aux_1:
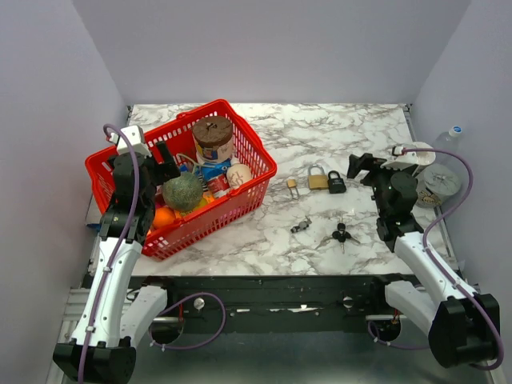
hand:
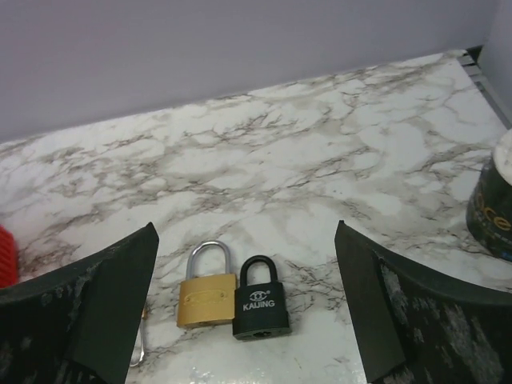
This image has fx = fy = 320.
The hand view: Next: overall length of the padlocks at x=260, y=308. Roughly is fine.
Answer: around 9 cm
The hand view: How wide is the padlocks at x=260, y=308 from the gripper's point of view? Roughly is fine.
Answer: around 5 cm
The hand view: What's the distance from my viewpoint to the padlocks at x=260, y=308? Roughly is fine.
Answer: around 31 cm
